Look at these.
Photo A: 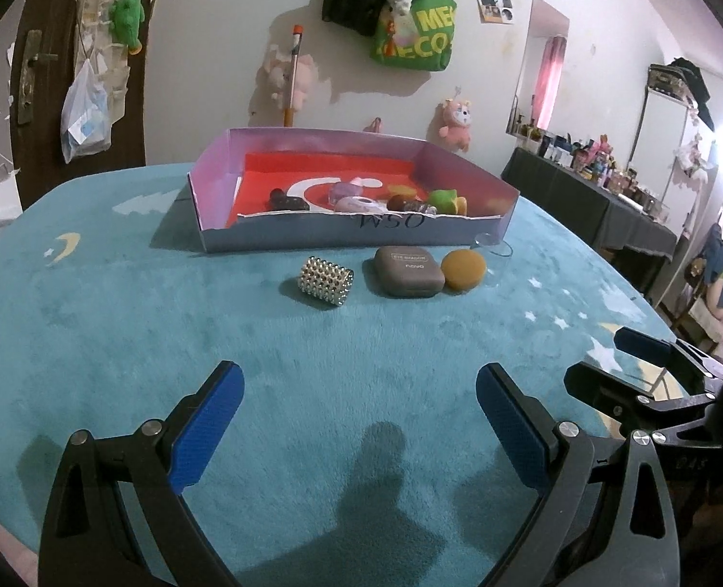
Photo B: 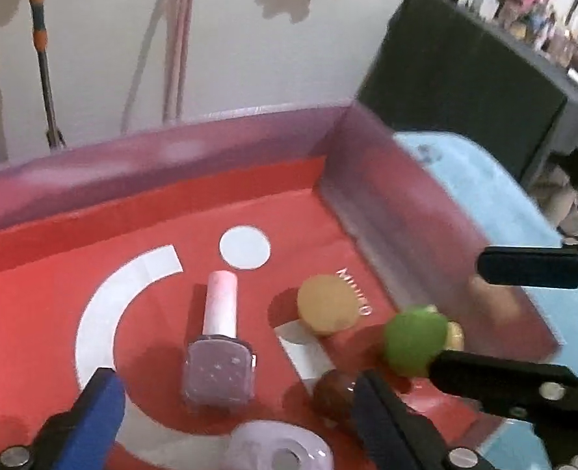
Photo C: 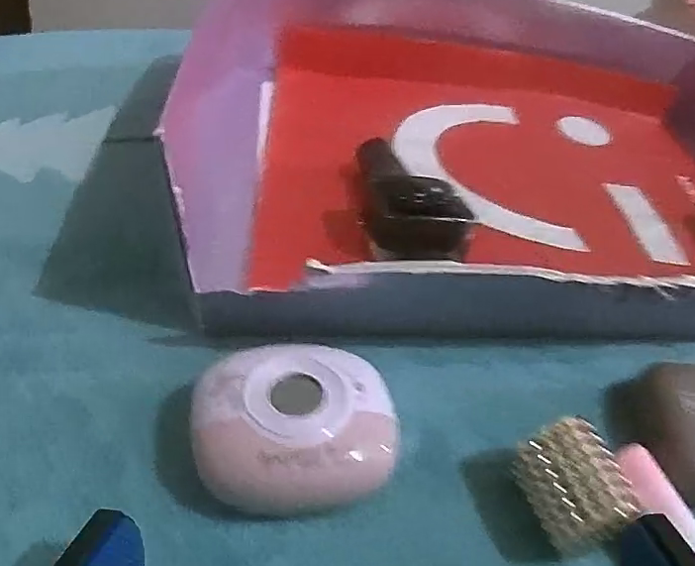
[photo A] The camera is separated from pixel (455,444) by 13.0 cm.
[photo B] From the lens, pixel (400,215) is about 27.6 cm away.
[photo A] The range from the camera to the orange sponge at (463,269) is 22.5 cm.
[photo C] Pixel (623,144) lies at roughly 33.4 cm from the camera.
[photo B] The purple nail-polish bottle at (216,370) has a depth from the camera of 17.8 cm.
